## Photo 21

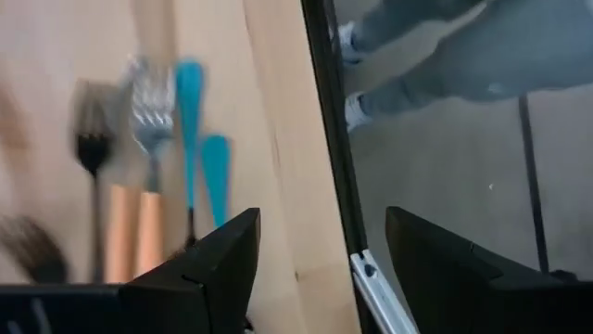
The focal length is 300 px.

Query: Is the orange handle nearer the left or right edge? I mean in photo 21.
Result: left
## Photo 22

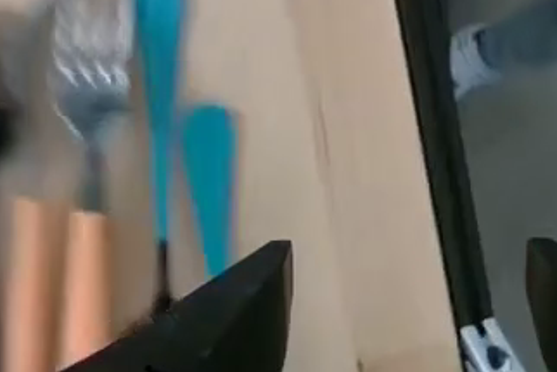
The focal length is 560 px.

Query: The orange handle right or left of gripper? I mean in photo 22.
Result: left
